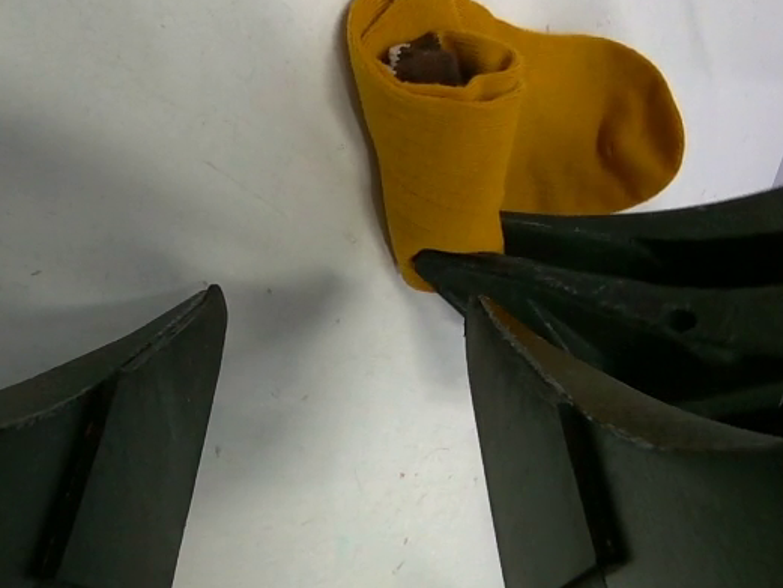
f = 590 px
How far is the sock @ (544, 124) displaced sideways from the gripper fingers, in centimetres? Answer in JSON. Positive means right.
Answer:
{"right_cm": 7.8}
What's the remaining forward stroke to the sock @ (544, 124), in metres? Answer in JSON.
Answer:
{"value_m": 0.111}
